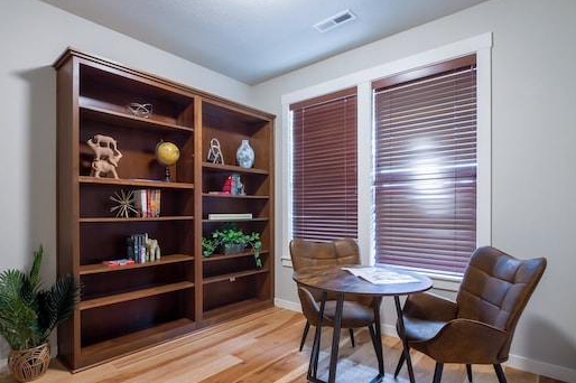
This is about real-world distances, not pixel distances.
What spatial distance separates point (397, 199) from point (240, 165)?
1677mm

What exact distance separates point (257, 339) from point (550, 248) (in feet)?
7.48

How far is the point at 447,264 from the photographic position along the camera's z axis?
255 cm

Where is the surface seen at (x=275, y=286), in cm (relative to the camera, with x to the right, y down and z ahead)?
(-16, 113, 363)

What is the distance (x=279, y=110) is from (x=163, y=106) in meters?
1.34

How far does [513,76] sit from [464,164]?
2.21 feet

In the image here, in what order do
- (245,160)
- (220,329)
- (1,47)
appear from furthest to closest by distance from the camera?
(245,160) → (220,329) → (1,47)

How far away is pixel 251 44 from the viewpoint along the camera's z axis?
297 cm

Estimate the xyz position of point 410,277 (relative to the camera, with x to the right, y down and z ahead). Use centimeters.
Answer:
(76, 54, 195)

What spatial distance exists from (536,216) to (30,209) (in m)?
3.61

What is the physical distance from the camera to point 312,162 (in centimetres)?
343

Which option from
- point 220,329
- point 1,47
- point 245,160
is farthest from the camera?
point 245,160

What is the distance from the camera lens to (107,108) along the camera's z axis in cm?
261

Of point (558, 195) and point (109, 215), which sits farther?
point (109, 215)

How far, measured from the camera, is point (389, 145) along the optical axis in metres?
2.90

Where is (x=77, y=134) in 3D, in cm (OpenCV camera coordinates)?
(-149, -40, 213)

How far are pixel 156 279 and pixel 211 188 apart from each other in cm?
111

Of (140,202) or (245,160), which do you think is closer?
(140,202)

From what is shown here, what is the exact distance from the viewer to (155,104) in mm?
2933

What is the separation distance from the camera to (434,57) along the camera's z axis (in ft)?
8.65

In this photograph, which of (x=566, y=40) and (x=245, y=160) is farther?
(x=245, y=160)

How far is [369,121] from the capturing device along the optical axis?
2.98 metres

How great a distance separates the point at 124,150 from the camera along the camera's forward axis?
271 cm
